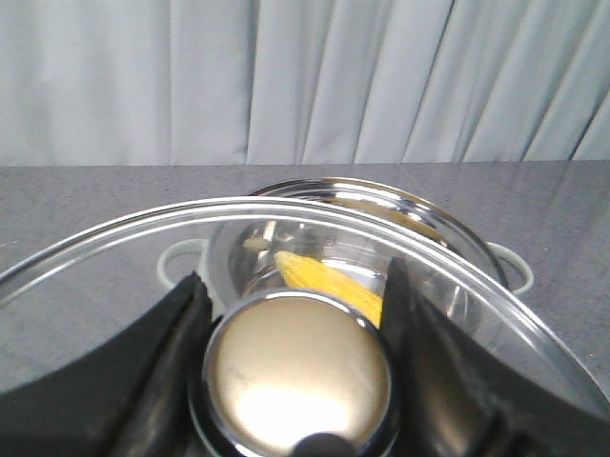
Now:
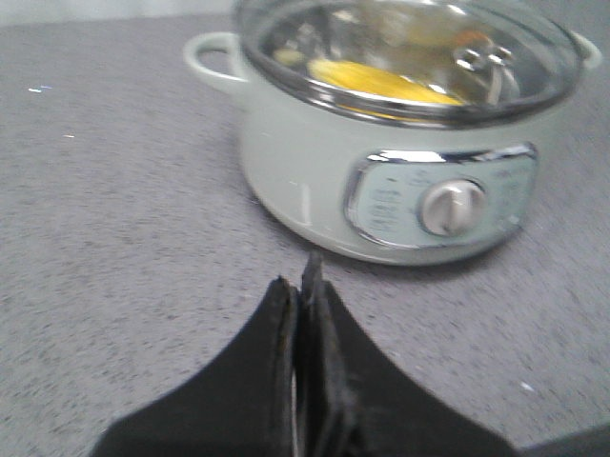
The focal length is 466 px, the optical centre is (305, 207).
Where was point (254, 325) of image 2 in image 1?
on the gripper
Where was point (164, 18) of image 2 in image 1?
[144, 167]
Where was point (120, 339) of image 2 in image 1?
out of view
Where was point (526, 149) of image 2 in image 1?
hidden
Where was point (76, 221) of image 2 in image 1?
hidden
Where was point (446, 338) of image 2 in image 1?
out of view
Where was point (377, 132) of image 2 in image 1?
hidden
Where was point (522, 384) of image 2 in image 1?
out of view
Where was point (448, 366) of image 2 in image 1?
out of view
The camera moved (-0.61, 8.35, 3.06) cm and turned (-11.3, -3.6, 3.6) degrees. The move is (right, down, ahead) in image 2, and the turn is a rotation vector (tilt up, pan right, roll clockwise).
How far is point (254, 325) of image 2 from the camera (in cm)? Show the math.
In image 1: it moves with the camera, so can't triangulate
Depth by eye ~ 9.8 cm
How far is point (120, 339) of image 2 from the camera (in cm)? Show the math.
In image 1: out of view, so can't triangulate
Depth by eye ~ 30.0 cm
